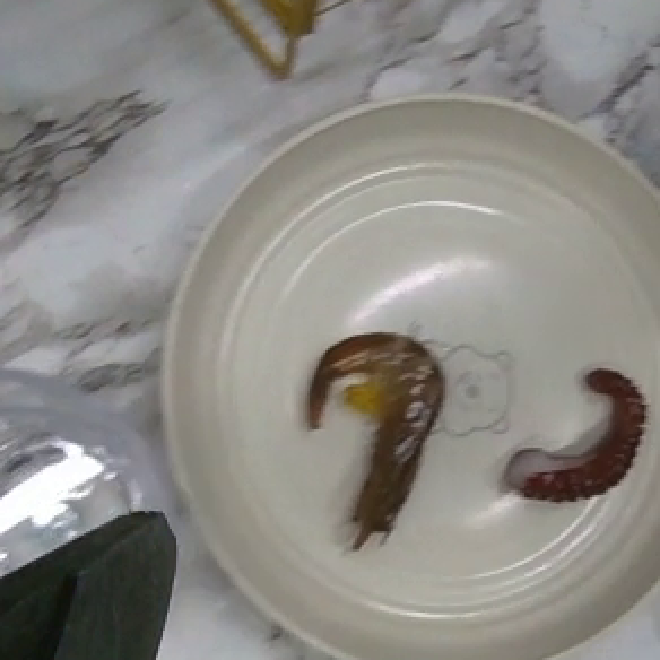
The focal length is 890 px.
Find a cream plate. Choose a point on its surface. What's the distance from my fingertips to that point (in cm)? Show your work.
Where the fingertips would meet: at (419, 537), depth ~ 14.9 cm
Cream plate: at (464, 222), depth ~ 32.1 cm
Ahead = object depth - fingertip depth = 32.1 - 14.9 = 17.2 cm
Right of the fingertips ~ 0.8 cm
Down from the fingertips ~ -9.2 cm
Straight-line distance = sqrt(ahead**2 + right**2 + down**2) = sqrt(17.2**2 + 0.8**2 + (-9.2)**2) = 19.5 cm
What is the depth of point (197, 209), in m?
0.305
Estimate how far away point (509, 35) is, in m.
0.335
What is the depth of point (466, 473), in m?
0.320
